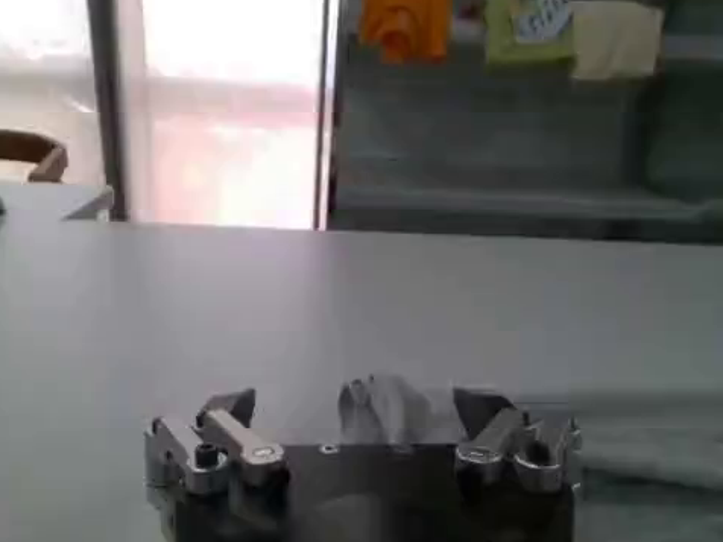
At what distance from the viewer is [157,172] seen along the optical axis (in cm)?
167.4

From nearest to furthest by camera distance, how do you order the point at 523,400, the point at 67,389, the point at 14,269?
1. the point at 67,389
2. the point at 523,400
3. the point at 14,269

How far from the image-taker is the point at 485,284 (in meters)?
0.50

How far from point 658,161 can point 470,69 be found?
59.4cm

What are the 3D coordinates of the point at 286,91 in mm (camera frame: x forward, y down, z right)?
(1584, -569, -242)

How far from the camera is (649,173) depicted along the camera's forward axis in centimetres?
149.8

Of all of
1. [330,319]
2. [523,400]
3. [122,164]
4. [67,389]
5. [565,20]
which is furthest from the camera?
[122,164]

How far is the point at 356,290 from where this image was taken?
459 mm

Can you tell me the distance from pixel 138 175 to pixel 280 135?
513 millimetres

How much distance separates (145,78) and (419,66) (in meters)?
0.88

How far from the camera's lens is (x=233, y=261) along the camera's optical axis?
502 millimetres

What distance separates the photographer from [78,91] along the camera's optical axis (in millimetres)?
1583

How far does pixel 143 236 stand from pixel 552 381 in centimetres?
44.4

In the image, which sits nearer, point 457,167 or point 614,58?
point 614,58

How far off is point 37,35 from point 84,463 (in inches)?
70.07

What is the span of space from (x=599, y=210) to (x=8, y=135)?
1.69 m

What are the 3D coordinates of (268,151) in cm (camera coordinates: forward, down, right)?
(165.0, -39.8, -31.3)

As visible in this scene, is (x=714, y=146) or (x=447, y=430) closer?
(x=447, y=430)

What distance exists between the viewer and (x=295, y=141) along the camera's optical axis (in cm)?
163.9

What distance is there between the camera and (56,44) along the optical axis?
153.4cm

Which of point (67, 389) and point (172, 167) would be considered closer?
point (67, 389)

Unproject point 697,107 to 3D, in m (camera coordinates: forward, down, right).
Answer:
(1.336, -0.418, 0.854)

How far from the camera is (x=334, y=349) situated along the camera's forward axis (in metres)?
0.36
